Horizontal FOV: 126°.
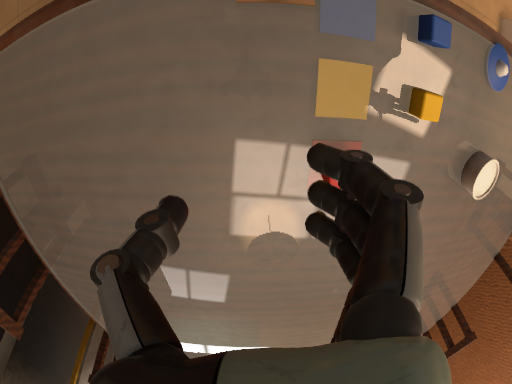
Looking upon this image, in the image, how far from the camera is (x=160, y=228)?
0.341ft

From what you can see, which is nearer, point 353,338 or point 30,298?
point 353,338

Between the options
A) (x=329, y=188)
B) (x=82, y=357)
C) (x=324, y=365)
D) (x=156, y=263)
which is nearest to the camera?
(x=324, y=365)

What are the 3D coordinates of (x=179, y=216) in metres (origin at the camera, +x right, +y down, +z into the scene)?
(-0.042, 0.013, 0.121)

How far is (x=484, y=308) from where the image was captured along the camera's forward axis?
3.796 feet

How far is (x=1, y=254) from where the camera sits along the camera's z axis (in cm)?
40.8

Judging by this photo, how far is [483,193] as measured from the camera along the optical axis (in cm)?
37.9

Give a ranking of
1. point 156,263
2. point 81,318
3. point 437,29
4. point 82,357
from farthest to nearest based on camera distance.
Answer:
point 81,318 > point 82,357 > point 437,29 > point 156,263

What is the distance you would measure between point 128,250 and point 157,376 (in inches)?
2.83

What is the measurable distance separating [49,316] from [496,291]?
143.51 inches

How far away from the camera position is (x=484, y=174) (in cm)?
34.8

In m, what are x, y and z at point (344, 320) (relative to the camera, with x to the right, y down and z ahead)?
(0.019, 0.028, 0.043)

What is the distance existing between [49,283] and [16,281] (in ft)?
1.185

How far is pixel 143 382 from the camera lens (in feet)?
0.095

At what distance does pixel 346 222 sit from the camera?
106 mm

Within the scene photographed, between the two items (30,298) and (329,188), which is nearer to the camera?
(329,188)

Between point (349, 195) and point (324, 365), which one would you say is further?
point (349, 195)

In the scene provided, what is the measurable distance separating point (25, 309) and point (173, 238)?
0.913 meters

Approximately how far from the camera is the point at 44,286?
1315 millimetres

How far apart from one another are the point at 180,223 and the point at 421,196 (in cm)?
11.4

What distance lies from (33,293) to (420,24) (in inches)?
49.94

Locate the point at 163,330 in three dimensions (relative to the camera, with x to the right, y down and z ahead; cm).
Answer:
(-2.9, 4.4, 6.1)

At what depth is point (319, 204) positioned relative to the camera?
12.5 cm
